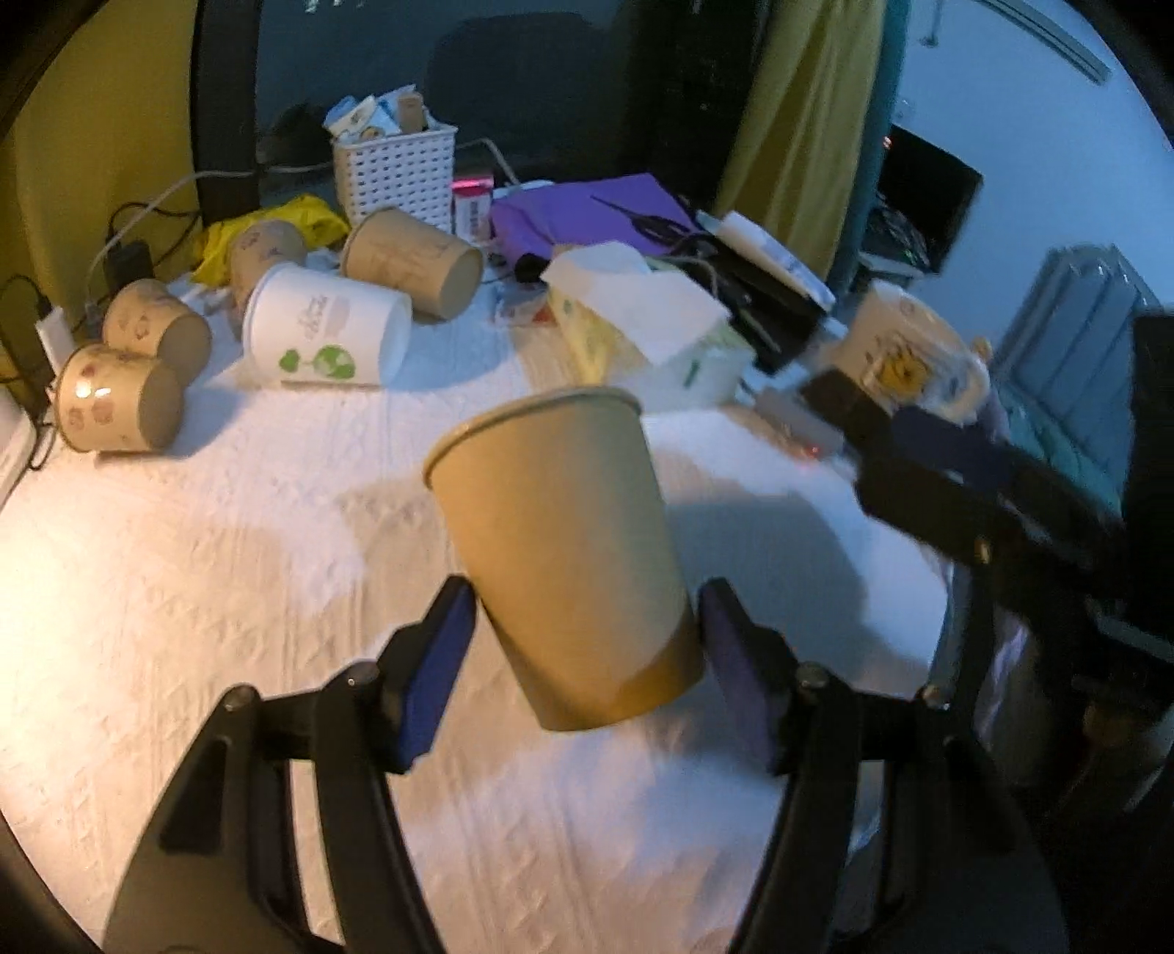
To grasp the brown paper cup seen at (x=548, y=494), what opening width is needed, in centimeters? approx. 5.3 cm
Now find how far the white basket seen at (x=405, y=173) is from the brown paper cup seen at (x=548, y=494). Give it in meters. approx. 0.351 m
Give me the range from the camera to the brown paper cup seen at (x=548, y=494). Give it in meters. approx. 0.105 m
